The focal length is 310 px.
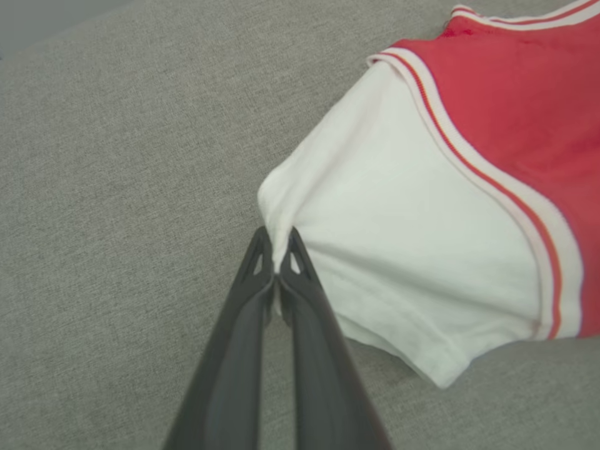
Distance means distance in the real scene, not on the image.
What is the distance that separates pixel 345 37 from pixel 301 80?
0.04m

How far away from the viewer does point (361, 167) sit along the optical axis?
6.18 inches

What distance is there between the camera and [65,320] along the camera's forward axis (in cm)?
15.3

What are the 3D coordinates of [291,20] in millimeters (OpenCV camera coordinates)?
(-6, -141, 204)

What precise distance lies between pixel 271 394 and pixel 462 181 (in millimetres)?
142

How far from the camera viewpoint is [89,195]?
169 mm

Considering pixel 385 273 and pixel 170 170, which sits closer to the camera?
pixel 385 273

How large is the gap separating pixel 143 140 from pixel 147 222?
54 millimetres

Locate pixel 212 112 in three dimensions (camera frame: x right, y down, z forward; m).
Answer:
(-0.055, -0.071, 0.183)

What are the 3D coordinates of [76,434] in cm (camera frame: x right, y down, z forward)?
(-11.4, 10.8, 14.1)

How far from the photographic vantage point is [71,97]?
18.9 cm

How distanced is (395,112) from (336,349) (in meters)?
0.14

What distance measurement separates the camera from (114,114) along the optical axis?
183mm

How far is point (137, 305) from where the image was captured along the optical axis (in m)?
0.15

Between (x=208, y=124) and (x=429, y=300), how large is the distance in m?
0.15

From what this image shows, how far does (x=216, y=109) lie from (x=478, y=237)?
16.0 cm

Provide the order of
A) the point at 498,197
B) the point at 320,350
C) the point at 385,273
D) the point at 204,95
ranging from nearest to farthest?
the point at 320,350
the point at 385,273
the point at 498,197
the point at 204,95

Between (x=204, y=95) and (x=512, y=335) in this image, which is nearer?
(x=512, y=335)

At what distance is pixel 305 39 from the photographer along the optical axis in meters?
0.20

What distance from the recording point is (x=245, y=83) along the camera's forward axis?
18.9 cm

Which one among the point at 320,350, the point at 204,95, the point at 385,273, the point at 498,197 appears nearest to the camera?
the point at 320,350

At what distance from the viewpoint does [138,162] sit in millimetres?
174

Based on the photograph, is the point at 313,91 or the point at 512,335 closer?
the point at 512,335
